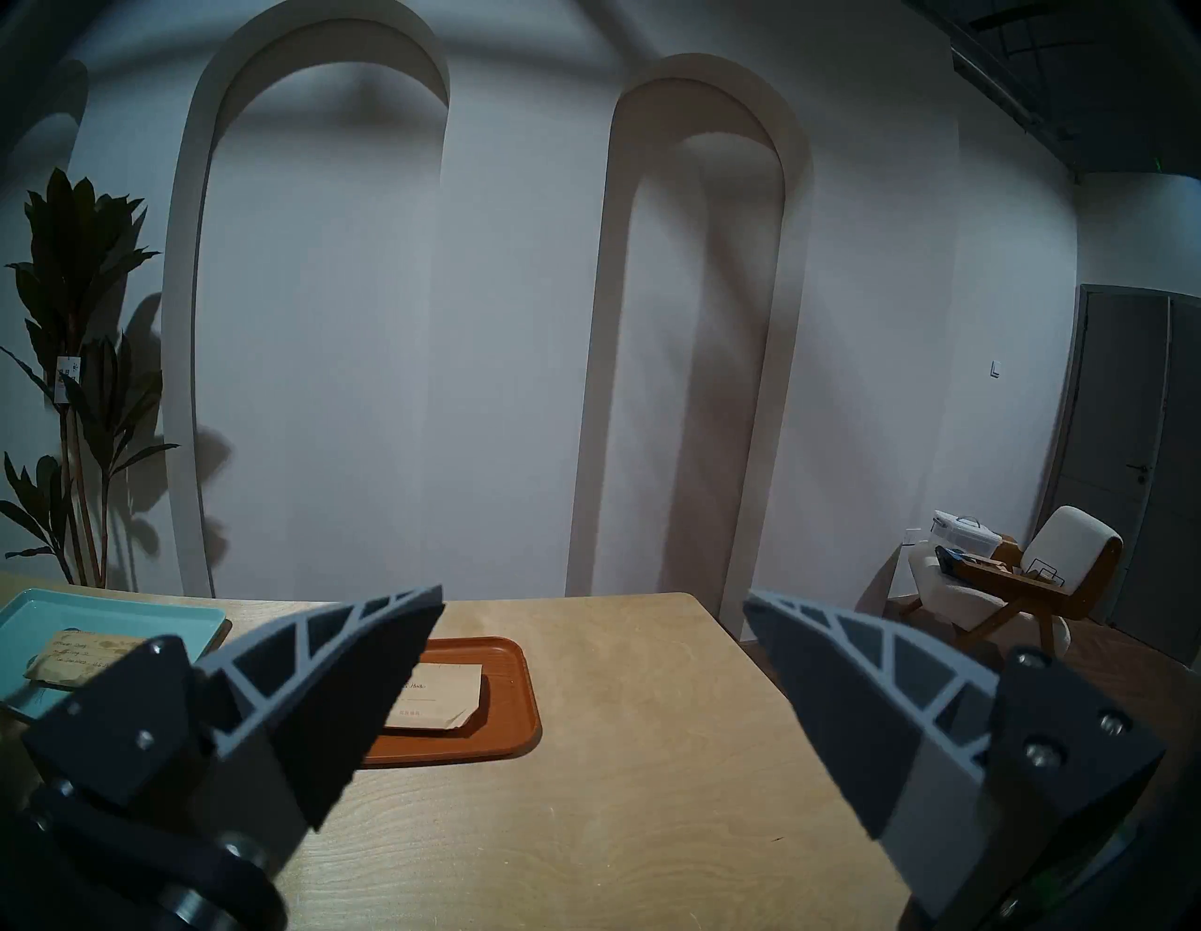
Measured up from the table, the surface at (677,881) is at 0.0 cm.
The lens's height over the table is 35.2 cm.
